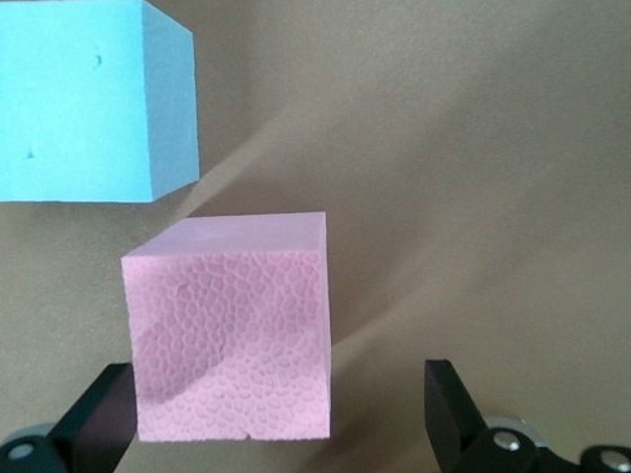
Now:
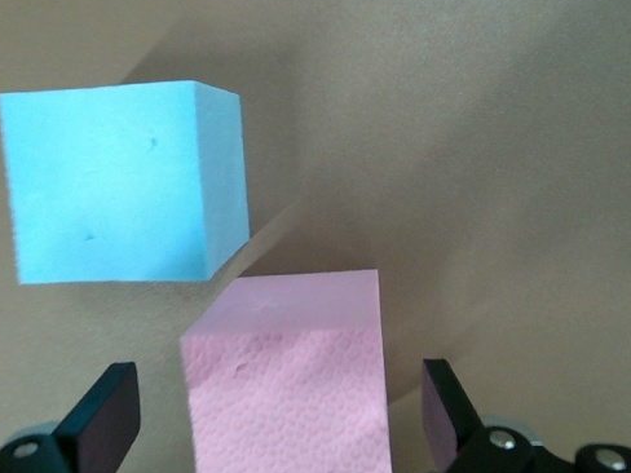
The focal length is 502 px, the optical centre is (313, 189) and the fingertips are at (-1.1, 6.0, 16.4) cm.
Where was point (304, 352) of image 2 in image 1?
[246, 272]
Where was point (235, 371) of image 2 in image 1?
[177, 291]
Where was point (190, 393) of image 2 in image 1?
[131, 313]
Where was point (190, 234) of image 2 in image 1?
[134, 154]
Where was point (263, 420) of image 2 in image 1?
[204, 340]
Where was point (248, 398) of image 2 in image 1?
[190, 318]
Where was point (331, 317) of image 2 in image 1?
[275, 243]
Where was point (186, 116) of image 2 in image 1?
[133, 35]
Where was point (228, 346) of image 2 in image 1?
[170, 267]
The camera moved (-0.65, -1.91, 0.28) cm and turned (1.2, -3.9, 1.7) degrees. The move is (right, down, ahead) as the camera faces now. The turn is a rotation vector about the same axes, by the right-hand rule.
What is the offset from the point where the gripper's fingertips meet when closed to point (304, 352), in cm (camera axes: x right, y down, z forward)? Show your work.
Match in image 1: (246, 272)
Lens distortion: small
Corrected for the turn = (246, 272) rotated by (-1.2, 3.9, -1.7) degrees = (283, 284)
Parallax in y = 284 - 352 = -68 px
Pixels from centre = 284 - 189 = 95 px
Depth = (focal length * move down - pixels from centre * move ahead) / parallax = (502 * (-1.91) - 95 * 0.28) / (-68) = (-958.82 - 26.6) / (-68) = -985.42 / (-68) = 14.5 cm
Right of the camera = (x - centre x) * depth / focal length = (304 - 313) * 14.5 / 502 = -0.3 cm
Down from the camera = (y - centre y) * depth / focal length = (352 - 189) * 14.5 / 502 = 4.7 cm
From the fingertips = (right, down, depth) - fingertips = (-0.3, 4.7, 14.5) - (-1.1, 6.0, 16.4) = (0.8, -1.3, -1.9) cm
Between the fingers? maybe
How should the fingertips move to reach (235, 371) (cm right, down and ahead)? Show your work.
Match in image 1: (177, 291)
Lens distortion: small
Corrected for the turn = (177, 291) rotated by (-1.2, 3.9, -1.7) degrees = (216, 304)
Parallax in y = 304 - 371 = -67 px
Pixels from centre = 304 - 189 = 115 px
Depth = (focal length * move down - pixels from centre * move ahead) / parallax = (502 * (-1.91) - 115 * 0.28) / (-67) = (-958.82 - 32.2) / (-67) = -991.02 / (-67) = 14.8 cm
Right of the camera = (x - centre x) * depth / focal length = (235 - 313) * 14.8 / 502 = -2.3 cm
Down from the camera = (y - centre y) * depth / focal length = (371 - 189) * 14.8 / 502 = 5.4 cm
From the fingertips = (right, down, depth) - fingertips = (-2.3, 5.4, 14.8) - (-1.1, 6.0, 16.4) = (-1.2, -0.6, -1.6) cm
Between the fingers? yes
